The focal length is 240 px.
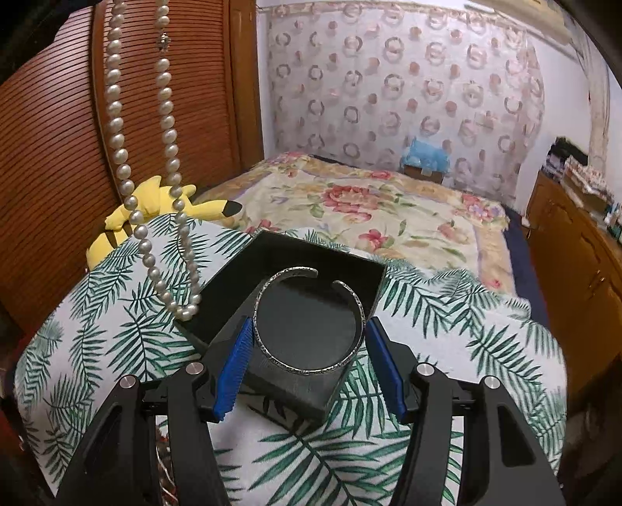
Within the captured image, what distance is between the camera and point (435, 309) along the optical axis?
0.22m

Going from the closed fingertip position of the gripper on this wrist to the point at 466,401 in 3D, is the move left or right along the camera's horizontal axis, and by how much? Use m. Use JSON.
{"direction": "right", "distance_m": 0.053}

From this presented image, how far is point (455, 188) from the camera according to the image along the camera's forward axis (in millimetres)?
1597

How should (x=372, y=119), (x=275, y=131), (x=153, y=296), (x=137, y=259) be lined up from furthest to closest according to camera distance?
1. (x=275, y=131)
2. (x=372, y=119)
3. (x=137, y=259)
4. (x=153, y=296)

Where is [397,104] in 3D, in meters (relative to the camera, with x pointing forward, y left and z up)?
(1.448, -0.666, 1.205)

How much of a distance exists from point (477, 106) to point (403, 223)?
133.4 centimetres

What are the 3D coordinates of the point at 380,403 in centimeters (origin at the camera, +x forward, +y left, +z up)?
(16.0, -5.6, -11.1)

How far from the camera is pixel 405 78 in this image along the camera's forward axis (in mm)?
1279

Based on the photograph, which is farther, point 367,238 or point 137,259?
point 367,238

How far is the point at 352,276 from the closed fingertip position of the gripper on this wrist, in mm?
92

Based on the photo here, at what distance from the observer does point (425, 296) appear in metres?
0.24

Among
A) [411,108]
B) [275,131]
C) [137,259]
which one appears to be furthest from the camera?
[275,131]

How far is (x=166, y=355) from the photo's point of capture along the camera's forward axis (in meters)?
0.19

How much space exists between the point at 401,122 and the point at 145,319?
1959mm

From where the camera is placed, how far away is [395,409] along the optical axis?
0.211 feet

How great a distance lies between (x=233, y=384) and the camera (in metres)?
0.08

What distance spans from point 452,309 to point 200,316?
0.805ft

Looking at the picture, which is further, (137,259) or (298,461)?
(137,259)

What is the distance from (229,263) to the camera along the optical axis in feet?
0.67

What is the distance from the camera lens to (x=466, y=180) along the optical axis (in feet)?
4.94

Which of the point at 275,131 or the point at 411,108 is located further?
the point at 275,131

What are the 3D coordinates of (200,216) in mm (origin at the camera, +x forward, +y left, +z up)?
(686, 340, 143)

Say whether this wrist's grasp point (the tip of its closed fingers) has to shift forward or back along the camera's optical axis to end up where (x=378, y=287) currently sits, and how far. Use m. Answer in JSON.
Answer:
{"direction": "forward", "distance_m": 0.048}

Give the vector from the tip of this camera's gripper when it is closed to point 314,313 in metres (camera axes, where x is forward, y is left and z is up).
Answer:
(0.093, -0.004, -0.011)

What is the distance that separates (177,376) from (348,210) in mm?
926

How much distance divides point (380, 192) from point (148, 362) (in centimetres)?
108.3

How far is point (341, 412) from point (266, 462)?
7.1cm
